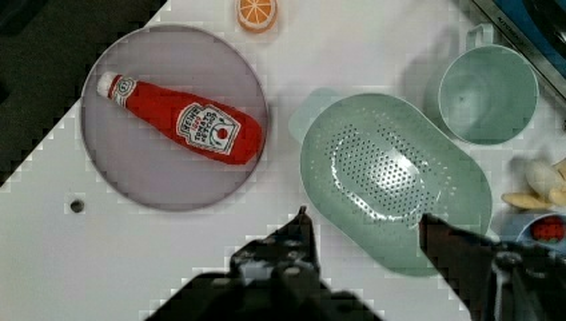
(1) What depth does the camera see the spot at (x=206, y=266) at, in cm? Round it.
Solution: 58 cm
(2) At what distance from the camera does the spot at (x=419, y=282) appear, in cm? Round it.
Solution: 58 cm
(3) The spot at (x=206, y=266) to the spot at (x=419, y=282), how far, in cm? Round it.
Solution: 30 cm
